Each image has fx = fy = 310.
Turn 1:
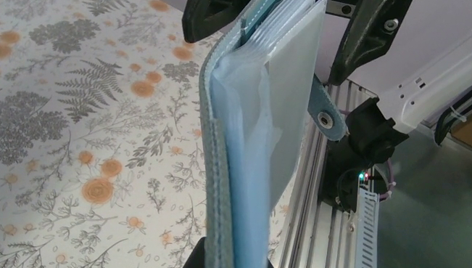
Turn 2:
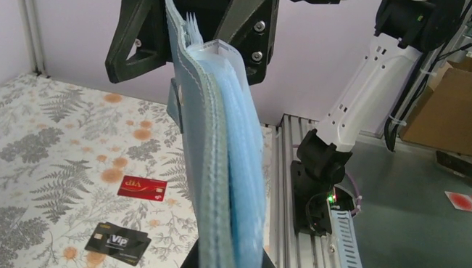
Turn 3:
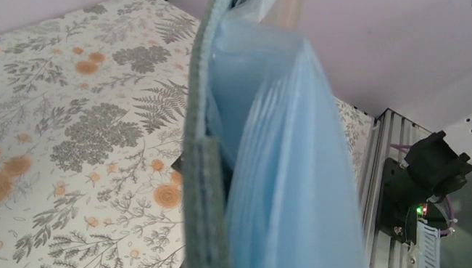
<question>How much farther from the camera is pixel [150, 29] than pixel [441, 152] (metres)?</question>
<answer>My estimate is 0.237 m.</answer>
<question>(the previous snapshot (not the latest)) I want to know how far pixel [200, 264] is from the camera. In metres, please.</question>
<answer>I'd say 0.070 m.</answer>
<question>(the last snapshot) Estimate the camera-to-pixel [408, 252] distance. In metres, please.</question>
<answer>About 0.521 m.</answer>
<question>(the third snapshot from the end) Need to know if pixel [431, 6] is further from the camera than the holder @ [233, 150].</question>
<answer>yep</answer>
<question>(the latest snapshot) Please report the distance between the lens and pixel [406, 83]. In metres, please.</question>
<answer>It's 0.789 m away.</answer>
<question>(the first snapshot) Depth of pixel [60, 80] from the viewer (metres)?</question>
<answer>It's 0.507 m away.</answer>
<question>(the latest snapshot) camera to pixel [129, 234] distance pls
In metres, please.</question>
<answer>It's about 0.390 m away.</answer>
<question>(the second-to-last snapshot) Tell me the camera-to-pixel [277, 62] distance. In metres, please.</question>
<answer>About 0.830 m from the camera.</answer>
